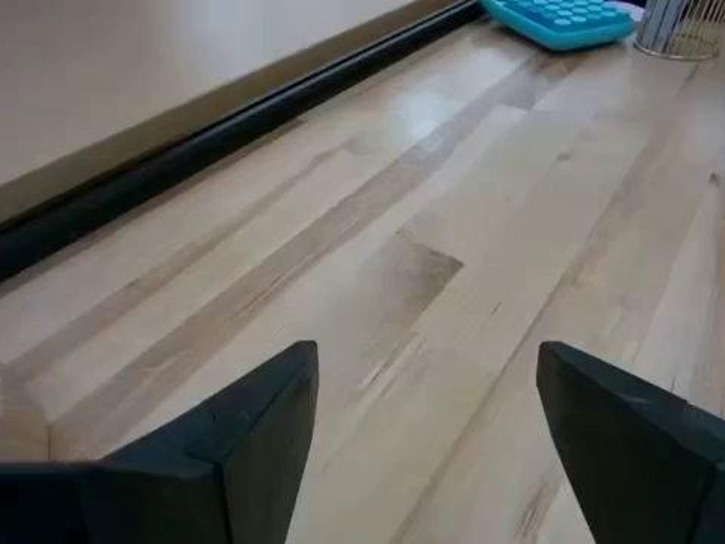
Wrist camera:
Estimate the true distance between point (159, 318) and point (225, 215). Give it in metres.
Around 0.08 metres.
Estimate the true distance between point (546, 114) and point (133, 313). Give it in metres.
Around 0.33 metres.
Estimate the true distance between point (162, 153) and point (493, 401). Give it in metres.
Around 0.27 metres.
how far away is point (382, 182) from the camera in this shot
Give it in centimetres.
Around 32 centimetres.
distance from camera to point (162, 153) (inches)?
Around 13 inches.
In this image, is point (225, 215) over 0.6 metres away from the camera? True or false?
False.
